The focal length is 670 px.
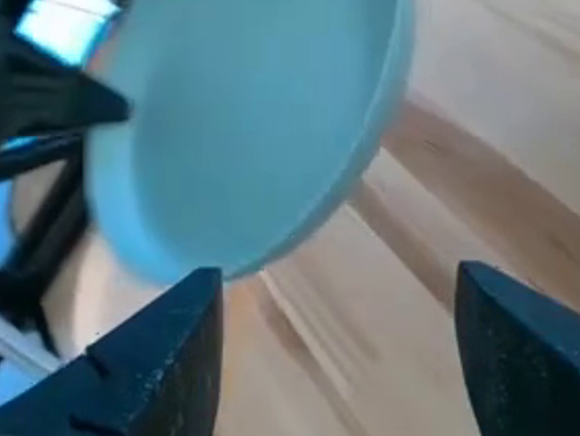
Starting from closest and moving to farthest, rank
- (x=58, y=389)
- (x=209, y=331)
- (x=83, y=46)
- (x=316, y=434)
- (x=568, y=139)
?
(x=58, y=389) < (x=209, y=331) < (x=568, y=139) < (x=316, y=434) < (x=83, y=46)

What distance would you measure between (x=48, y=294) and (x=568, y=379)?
687 millimetres

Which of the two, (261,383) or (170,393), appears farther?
(261,383)

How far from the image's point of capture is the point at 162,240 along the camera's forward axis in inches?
11.66

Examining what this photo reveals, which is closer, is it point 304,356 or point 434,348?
point 434,348

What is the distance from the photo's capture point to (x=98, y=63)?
732mm

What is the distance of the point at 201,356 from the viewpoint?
0.086 metres

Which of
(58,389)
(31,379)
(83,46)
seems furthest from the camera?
(83,46)

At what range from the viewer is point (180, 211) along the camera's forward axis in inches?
11.68

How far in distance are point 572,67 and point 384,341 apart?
19.4cm

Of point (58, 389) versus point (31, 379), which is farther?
point (31, 379)

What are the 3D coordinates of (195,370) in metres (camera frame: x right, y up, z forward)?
(-0.012, -0.019, 0.083)

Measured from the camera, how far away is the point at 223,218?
10.80 inches

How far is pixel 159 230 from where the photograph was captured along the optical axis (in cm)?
30.1

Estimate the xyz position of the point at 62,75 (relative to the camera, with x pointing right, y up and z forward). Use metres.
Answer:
(-0.109, 0.068, 0.316)

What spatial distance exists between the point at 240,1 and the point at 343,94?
9.4 cm

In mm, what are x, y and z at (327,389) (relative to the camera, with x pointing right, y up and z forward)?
(23, -109, 438)

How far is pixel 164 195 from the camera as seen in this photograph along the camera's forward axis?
310mm

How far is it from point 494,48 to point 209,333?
36.9 cm

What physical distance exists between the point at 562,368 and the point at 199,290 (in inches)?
1.84

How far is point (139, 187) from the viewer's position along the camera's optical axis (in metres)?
0.323

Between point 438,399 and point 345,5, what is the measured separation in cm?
23.4

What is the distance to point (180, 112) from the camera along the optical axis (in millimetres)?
321
